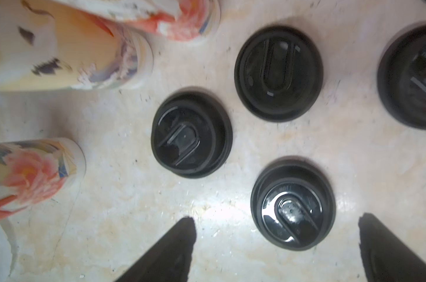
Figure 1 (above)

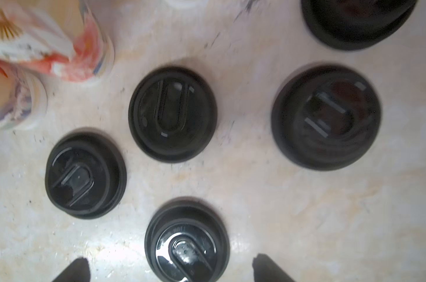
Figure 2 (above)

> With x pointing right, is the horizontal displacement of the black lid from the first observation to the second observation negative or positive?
Negative.
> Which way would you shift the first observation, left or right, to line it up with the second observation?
Left.
